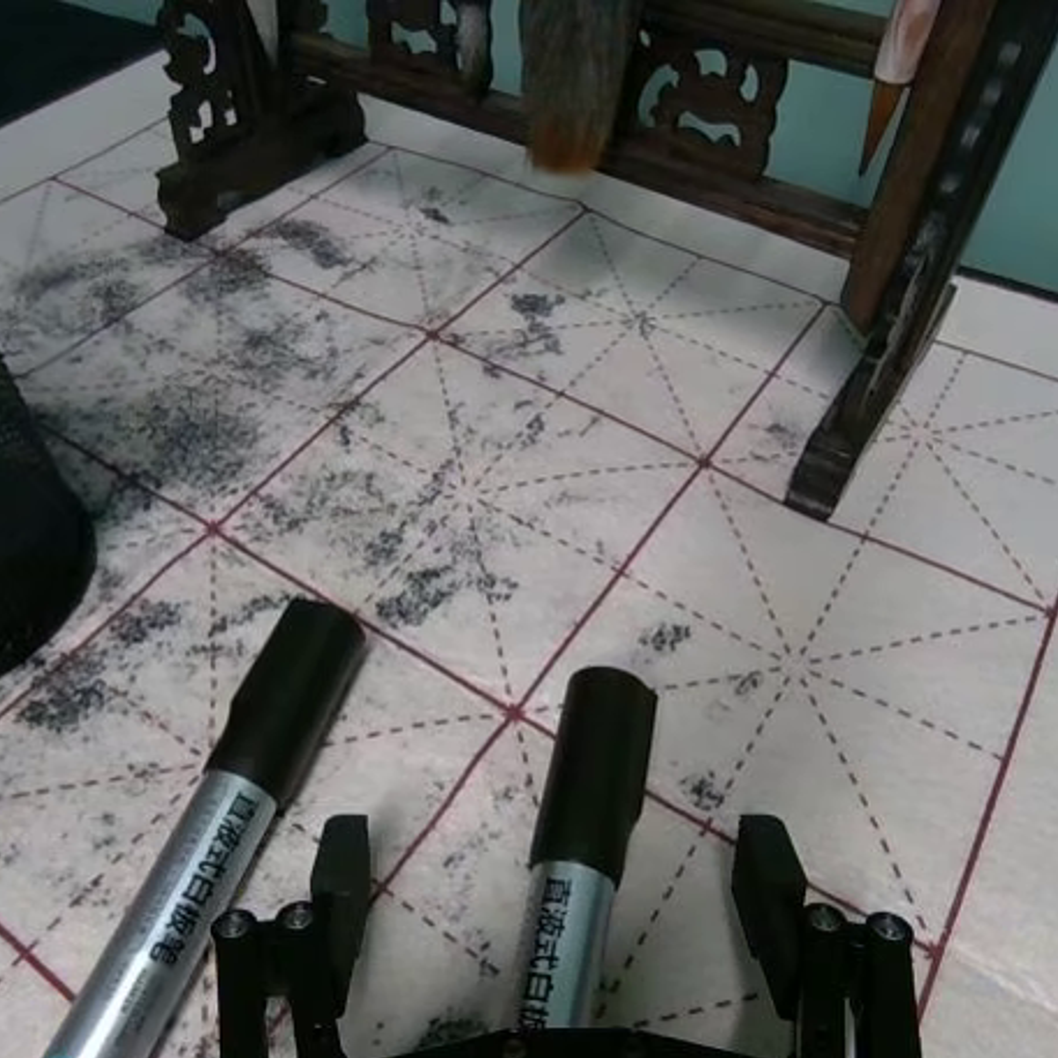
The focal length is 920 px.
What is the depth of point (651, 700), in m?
0.203
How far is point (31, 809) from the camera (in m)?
0.198
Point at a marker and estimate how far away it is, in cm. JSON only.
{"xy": [292, 693], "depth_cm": 20.0}
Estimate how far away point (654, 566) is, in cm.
24.3
